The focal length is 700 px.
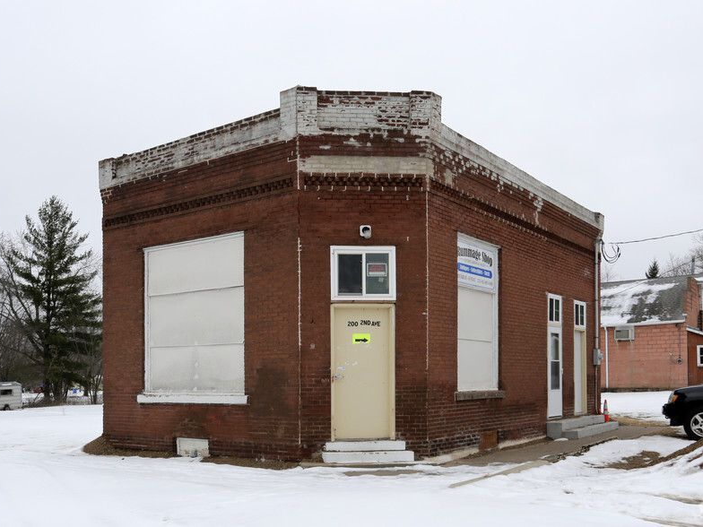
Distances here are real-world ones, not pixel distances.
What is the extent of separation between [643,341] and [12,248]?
1626 inches

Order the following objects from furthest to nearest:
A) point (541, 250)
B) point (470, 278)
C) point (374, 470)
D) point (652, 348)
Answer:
point (652, 348) > point (541, 250) > point (470, 278) > point (374, 470)

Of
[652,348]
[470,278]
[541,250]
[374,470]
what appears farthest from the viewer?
[652,348]

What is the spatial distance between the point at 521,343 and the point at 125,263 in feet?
26.7

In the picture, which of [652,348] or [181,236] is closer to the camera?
[181,236]

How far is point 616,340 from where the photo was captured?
34.8m

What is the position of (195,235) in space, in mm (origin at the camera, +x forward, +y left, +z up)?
(12648, 2796, 508)

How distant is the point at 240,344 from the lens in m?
11.8

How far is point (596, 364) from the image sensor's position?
18.3m

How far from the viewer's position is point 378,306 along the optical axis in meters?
11.1

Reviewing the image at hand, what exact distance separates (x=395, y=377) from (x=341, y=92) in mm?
4633

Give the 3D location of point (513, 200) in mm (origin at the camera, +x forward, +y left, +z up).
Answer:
(14293, -3304, 1291)

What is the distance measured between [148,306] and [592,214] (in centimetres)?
1204

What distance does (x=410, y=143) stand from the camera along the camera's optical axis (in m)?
11.3

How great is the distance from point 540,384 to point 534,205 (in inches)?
152

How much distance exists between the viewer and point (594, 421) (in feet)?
55.7

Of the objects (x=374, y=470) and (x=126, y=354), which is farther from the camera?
(x=126, y=354)

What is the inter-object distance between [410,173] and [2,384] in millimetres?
35181

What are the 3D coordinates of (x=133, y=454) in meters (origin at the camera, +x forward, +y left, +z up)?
(12.90, 4.00, -3.50)

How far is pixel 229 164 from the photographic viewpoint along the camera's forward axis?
12.1m

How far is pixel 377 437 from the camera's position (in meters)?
11.0

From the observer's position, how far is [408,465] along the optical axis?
10.5 metres

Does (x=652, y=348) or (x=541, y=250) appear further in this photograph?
(x=652, y=348)
